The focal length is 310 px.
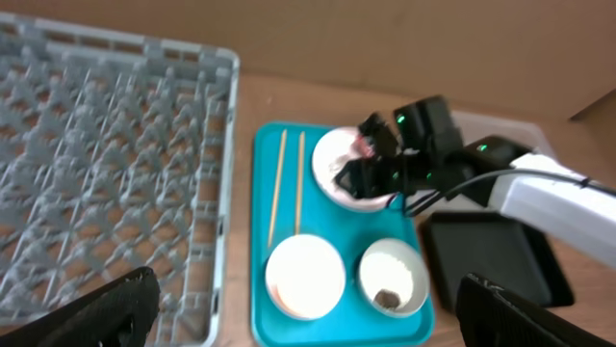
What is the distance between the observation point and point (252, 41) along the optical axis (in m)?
0.637

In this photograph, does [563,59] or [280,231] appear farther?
[563,59]

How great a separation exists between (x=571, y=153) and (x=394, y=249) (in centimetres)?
68.8

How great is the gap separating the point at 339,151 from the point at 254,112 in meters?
0.194

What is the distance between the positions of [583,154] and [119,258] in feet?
3.762

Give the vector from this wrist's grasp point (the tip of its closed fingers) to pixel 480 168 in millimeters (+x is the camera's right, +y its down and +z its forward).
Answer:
(198, -41, 262)

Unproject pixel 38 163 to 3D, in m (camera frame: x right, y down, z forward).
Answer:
(-0.418, -0.018, 0.478)

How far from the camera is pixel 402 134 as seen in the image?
0.439m

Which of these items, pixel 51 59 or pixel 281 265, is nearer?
pixel 281 265

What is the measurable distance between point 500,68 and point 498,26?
0.137m

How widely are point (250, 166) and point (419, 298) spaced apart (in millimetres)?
369

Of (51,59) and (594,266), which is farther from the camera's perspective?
(594,266)

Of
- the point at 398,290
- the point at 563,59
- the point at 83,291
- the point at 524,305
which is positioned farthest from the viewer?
the point at 563,59

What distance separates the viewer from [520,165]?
0.332m

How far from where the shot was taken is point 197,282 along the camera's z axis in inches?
17.94

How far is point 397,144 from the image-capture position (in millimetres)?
496

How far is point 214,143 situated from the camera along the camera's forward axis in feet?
1.883

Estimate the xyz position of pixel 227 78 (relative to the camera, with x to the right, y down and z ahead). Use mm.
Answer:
(-160, -188, 611)

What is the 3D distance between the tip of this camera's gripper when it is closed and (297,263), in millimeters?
421

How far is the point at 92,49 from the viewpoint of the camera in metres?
0.546

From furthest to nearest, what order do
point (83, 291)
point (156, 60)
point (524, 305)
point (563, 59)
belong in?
point (563, 59)
point (156, 60)
point (83, 291)
point (524, 305)

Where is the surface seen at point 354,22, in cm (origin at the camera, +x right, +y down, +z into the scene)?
(9.0, -29.9, 61.4)

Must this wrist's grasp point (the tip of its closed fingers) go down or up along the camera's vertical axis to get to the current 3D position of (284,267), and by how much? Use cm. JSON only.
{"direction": "down", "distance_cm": 11.2}

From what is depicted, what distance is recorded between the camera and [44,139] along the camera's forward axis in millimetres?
492

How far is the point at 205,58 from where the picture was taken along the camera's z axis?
1.891 feet

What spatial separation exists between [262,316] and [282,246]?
0.351ft

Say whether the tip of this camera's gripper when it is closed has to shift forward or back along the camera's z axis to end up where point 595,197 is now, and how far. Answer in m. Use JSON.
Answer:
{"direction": "forward", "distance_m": 0.188}
